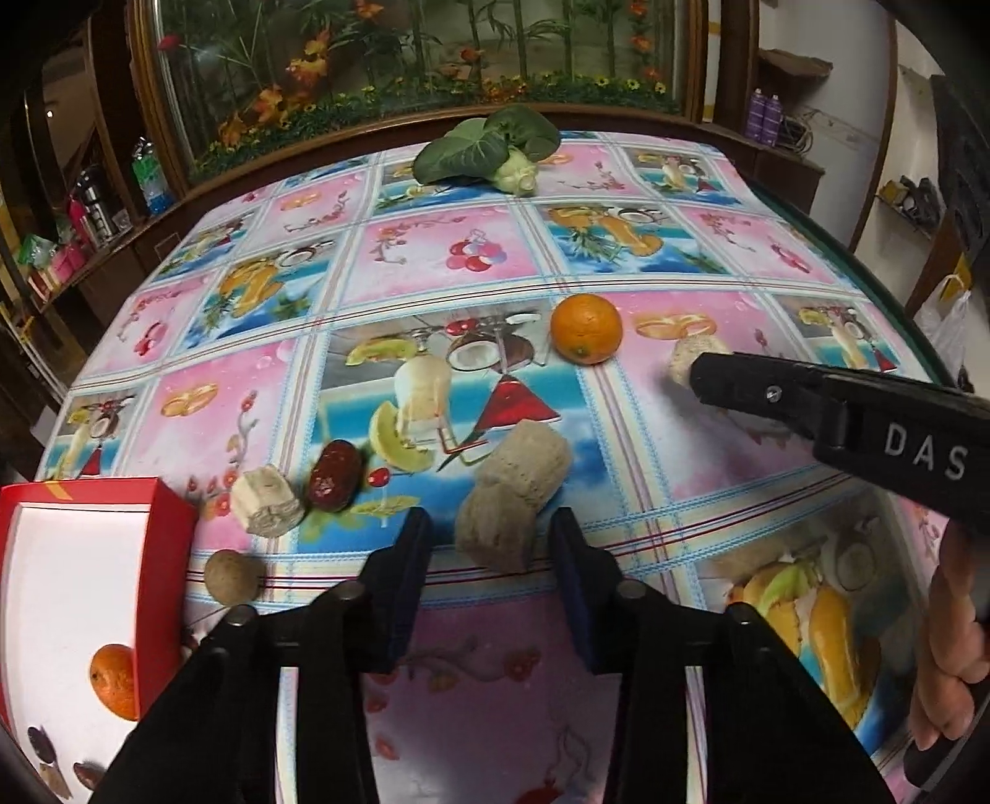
For the orange @ [585, 327], is its width over 1 cm? Answer in JSON.

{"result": true}

Along the viewing direction, how far away is the counter @ [711, 247]? (Unit: centimeters) Answer in JSON.

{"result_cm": 24.7}

Now find how far the orange @ [585, 327] is from the leafy greens @ [488, 151]. (Unit: centimeters) Answer in JSON.

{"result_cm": 24.1}

